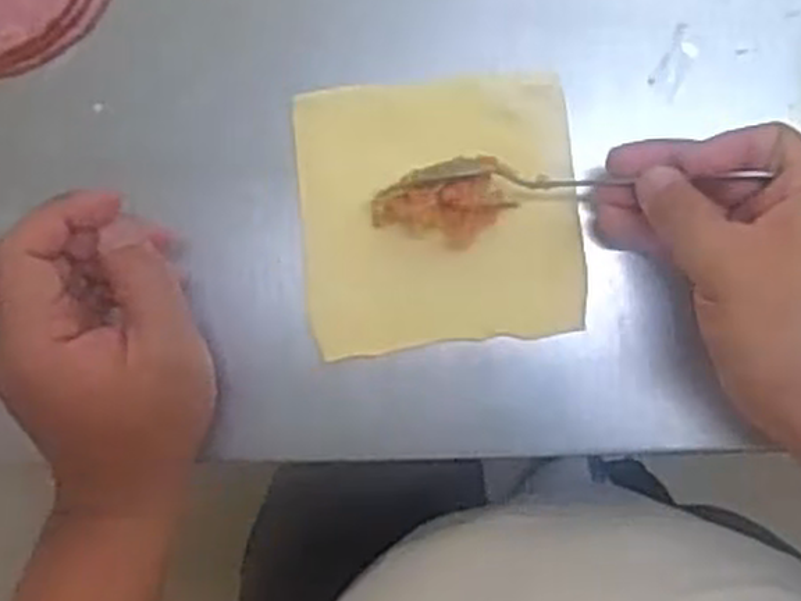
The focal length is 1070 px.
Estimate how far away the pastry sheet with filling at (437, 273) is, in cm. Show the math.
Edges: (299, 219), (580, 219)
Real size ≈ 12.7 cm
Size in the image = 580 − 299 = 281 px
Depth = focal length × real size / size in the image = 1070 × 12.7 / 281 = 48.4 cm
